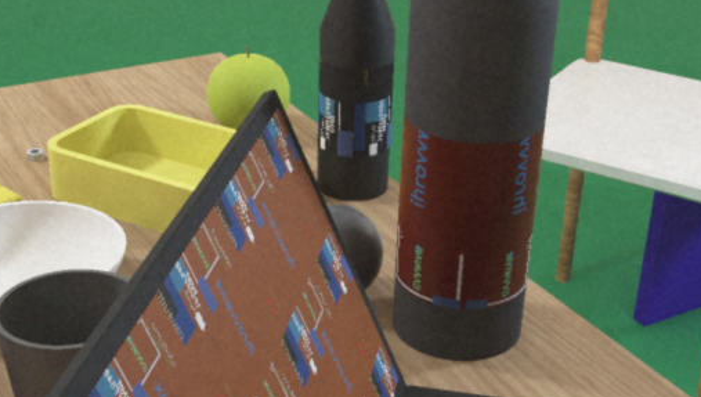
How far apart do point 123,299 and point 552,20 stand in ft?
1.102

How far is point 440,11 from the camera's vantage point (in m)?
0.658

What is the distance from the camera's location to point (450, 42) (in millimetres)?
662

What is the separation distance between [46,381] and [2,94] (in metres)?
0.606

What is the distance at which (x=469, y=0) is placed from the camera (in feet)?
2.135

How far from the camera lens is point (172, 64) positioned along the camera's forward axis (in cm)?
122.3

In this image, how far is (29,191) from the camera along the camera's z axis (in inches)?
37.48

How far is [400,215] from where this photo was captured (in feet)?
2.446

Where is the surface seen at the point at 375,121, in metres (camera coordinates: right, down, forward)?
(0.020, -0.062, 0.926)

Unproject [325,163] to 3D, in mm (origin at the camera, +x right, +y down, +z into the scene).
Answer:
(-20, -28, 950)

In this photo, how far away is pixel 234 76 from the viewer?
3.375 feet

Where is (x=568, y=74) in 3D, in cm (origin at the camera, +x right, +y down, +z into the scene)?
(38.2, -21.8, 203.1)

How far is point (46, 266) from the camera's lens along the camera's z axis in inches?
33.01

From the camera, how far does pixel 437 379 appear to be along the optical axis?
73.5 cm
